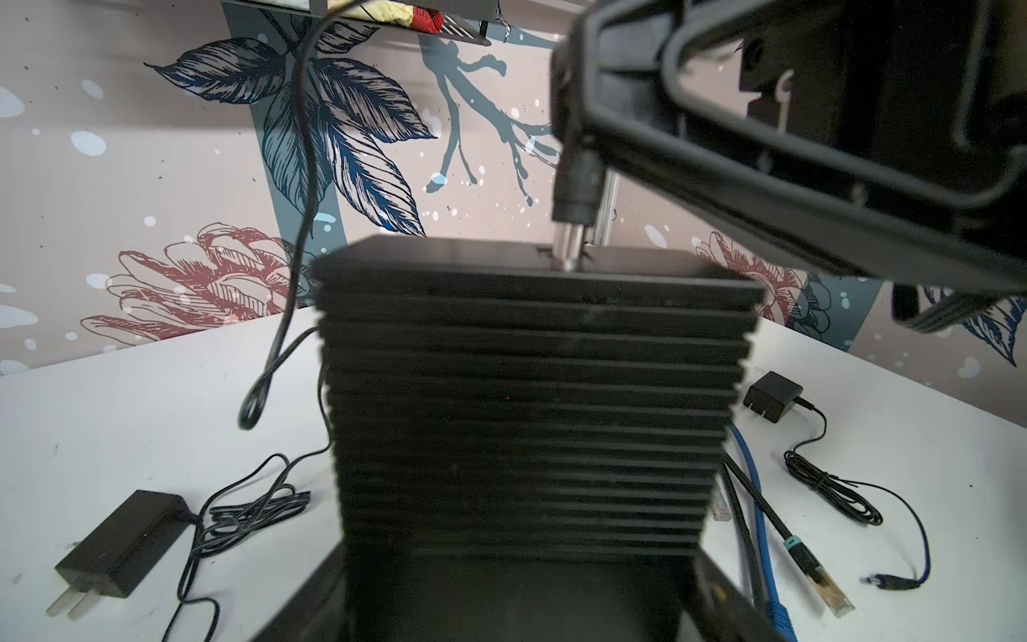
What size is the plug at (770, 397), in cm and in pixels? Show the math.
Actual size ≈ 4.9 cm
Endpoints: (761, 415), (782, 377)
Size in pixels = √((782 − 761)² + (415 − 377)²) = 43 px
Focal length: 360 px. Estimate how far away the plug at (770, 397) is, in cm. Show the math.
Distance from the camera = focal length × actual size / size in pixels = 360 × 4.9 / 43 = 41.0 cm
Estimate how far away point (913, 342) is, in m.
0.50
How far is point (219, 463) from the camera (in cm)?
29.9
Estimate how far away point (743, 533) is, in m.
0.27
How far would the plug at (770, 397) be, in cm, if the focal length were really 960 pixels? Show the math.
Distance from the camera = focal length × actual size / size in pixels = 960 × 4.9 / 43 = 109.4 cm
